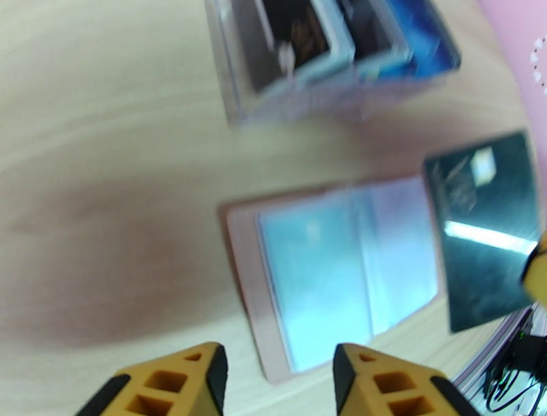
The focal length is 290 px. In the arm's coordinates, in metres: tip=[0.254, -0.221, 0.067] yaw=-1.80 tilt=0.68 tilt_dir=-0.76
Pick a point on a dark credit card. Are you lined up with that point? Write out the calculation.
Dark credit card: pixel (482, 226)
Going straight down, the gripper lands at: (236, 314)
Error right in the image ≈ 0.074 m
Error up in the image ≈ 0.043 m
Image right, in the arm's axes = (cos(yaw), sin(yaw)) = (cos(-1.80), sin(-1.80)) = (-0.227, -0.974)
Image up, in the arm's axes = (-sin(yaw), cos(yaw)) = (0.974, -0.227)
Move = error right × image right + error up × image up = 0.074 × (-0.227, -0.974) + 0.043 × (0.974, -0.227) = (0.025, -0.082) m
Goal = tip + move = (0.254, -0.221) + (0.025, -0.082) = (0.279, -0.303) m
Distance to move = √(0.025² + (-0.082)²) = 0.086 m
Lined up (within 0.02 m)? 0.086 ≥ 0.02, so no
